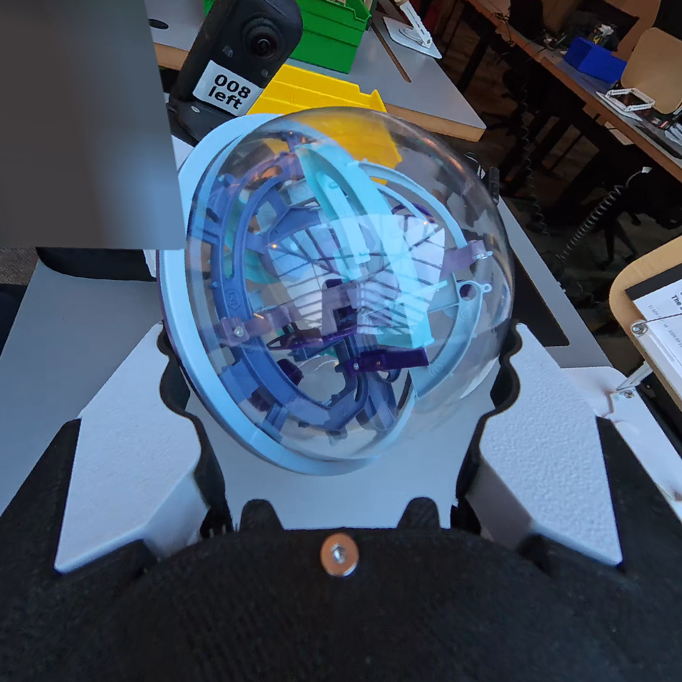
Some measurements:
Prompt: How far off is the yellow bin near 314,91 from the green bin near 318,13, in centimetres? Roughly is fine. Digits only.
Response: 17

Prompt: checking depth order, the maze ball near 347,280 or the yellow bin near 314,91 nearer the camera?
Response: maze ball

Prompt: How far does the green bin near 318,13 lie from the point of view of this shot, in centimetres? Roughly is fine. Digits only.
Response: 56

Prompt: Estimate the distance between the camera and the spot at 674,124. Answer in centimetres. Roughly is fine. Digits only.
Response: 154

Prompt: Determine the additional camera distance of the spot at 284,106 over the spot at 188,508. Answer in centimetres. Roughly is fine. Digits only.
Response: 47

